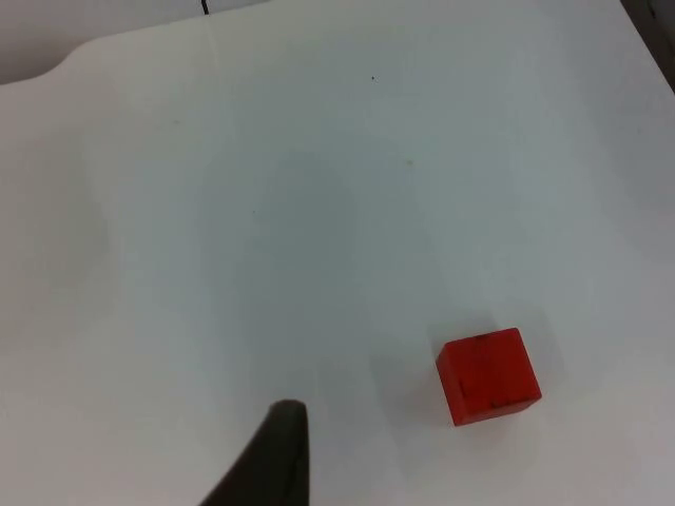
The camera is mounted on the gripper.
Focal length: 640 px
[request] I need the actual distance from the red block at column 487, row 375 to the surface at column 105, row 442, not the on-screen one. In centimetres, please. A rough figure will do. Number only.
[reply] 26
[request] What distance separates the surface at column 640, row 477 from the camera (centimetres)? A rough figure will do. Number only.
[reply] 44
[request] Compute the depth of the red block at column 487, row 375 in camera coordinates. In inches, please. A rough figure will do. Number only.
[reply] 16
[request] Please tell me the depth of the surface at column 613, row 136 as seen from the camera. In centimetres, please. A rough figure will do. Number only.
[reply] 54
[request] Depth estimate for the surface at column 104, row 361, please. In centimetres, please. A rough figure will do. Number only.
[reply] 47
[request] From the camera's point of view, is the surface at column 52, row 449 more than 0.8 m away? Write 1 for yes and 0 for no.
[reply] 0
